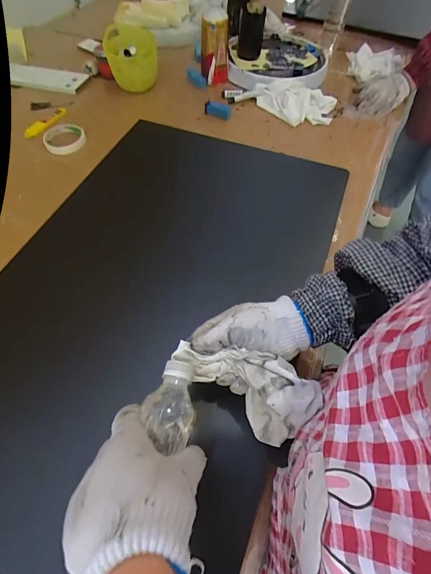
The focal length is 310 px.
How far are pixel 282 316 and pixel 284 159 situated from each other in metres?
0.48

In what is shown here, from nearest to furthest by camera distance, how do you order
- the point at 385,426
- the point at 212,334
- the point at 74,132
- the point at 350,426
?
the point at 385,426, the point at 350,426, the point at 212,334, the point at 74,132

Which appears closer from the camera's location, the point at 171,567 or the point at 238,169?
the point at 171,567

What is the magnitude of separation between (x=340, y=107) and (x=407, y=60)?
0.34 metres

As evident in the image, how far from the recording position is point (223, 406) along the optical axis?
41.0cm

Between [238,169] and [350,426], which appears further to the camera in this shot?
[238,169]

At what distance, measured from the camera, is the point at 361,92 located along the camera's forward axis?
2.829 feet

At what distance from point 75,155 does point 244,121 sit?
42.0 cm

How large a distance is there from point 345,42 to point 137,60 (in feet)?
2.45

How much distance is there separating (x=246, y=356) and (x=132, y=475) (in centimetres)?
15.8

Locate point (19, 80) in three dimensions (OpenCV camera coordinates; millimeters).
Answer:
(-555, -585, 885)

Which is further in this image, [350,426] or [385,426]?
[350,426]

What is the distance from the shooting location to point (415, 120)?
1.08 metres

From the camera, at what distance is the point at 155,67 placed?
78.7 cm

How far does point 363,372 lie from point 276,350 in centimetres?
16.6

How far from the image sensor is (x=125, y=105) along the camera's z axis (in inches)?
32.45

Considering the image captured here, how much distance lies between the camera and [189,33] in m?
1.02

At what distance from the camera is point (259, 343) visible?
0.34 m

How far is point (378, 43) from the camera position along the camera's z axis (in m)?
1.13

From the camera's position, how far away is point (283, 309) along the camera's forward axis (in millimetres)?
354

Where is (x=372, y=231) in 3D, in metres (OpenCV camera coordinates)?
(0.946, -0.335, 1.888)

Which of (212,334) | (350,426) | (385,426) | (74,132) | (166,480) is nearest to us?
(385,426)

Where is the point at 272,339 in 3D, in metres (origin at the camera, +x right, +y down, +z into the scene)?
(0.062, 0.058, 0.345)
